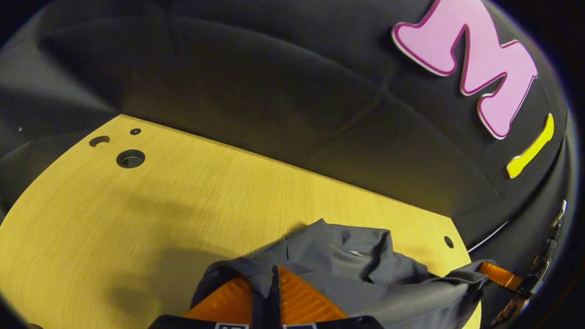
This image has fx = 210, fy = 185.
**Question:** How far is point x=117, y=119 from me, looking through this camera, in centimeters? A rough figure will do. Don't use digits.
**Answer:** Thirty-five centimetres.

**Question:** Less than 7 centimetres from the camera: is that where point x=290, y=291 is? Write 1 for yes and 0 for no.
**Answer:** 0

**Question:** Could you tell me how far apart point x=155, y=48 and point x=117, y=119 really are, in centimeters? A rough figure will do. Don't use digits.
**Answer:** Twenty-six centimetres.

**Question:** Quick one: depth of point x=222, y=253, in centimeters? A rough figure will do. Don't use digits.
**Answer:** Twenty-three centimetres.

